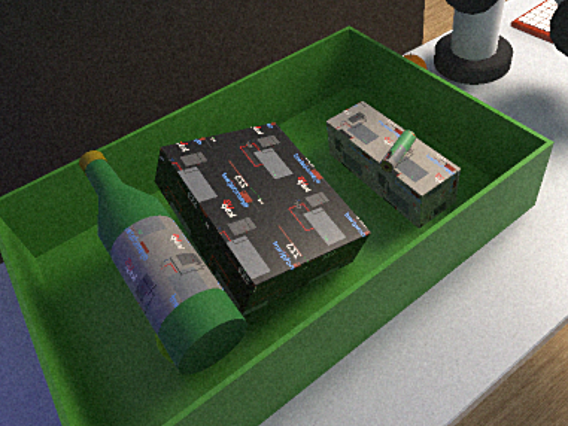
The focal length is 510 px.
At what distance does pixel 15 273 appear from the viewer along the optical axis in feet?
1.99

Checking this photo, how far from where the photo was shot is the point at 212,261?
0.60 meters

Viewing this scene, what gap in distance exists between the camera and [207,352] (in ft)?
1.69

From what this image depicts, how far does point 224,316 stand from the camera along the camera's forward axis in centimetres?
49.8

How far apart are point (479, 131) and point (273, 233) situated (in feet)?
1.11

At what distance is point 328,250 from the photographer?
1.954 feet

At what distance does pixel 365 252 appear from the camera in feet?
2.25

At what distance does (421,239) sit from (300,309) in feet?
0.61

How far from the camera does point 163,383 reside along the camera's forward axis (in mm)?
617

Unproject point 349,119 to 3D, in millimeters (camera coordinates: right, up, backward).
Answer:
(100, 141, -756)

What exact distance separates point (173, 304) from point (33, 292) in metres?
0.23

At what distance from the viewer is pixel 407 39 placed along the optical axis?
4.832ft

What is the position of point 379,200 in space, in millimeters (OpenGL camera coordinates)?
(140, 19, -738)

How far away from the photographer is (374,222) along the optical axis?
0.71 meters

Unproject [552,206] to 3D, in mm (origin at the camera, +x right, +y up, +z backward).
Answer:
(374, 9, -687)
